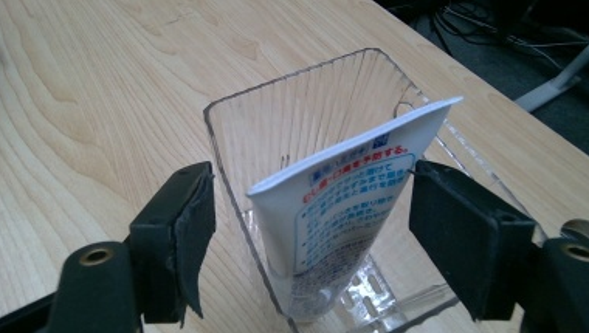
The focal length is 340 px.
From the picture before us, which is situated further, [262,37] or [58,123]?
[262,37]

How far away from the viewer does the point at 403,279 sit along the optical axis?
8.27 inches

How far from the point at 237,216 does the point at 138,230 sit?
0.256ft

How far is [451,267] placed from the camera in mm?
83

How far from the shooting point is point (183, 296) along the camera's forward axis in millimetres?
72

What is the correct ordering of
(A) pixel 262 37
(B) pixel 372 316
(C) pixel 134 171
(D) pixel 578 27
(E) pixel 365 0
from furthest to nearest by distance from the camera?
(D) pixel 578 27
(E) pixel 365 0
(A) pixel 262 37
(C) pixel 134 171
(B) pixel 372 316

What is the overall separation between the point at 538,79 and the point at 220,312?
1.77m

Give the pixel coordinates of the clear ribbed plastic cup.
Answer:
[298, 106]

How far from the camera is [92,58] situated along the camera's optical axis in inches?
11.87

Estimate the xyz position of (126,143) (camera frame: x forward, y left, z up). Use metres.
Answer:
(0.255, 0.130, 0.018)

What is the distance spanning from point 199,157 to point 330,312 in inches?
5.65

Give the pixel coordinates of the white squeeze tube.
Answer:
(344,206)

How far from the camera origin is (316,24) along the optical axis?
36.6 cm

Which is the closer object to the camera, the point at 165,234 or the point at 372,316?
the point at 165,234

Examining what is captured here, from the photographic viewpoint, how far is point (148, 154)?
25.2 cm

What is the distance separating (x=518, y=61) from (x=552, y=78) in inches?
6.13

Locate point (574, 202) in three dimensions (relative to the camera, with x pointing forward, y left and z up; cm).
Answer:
(27.5, -22.4, -2.8)

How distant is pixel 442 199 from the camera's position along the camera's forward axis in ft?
0.28

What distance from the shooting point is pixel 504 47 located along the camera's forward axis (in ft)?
5.26
